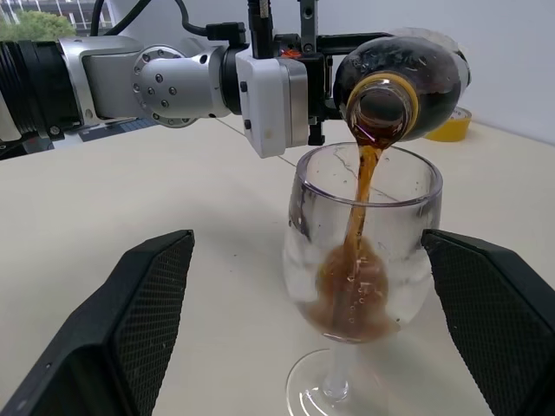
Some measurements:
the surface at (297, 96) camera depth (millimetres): 186
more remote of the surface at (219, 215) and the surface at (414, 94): surface at (219, 215)
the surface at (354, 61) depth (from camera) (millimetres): 160
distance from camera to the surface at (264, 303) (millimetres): 311
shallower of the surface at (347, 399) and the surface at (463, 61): surface at (463, 61)
